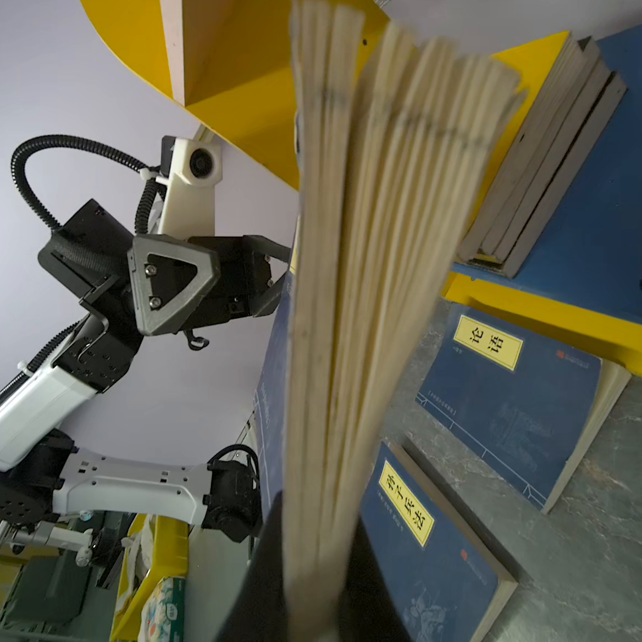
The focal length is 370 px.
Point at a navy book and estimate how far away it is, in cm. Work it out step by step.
Location: (518, 393)
Edges: (438, 353), (589, 443)
Span in pixels = √((589 - 438)² + (443 - 353)²) = 176 px
True span ≈ 17.8 cm
Distance from the camera = focal length · true span / span in pixels = 370 · 17.8 / 176 = 37.4 cm
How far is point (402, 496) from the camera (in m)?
0.419
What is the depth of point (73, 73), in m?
0.633
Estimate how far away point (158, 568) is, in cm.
77.1
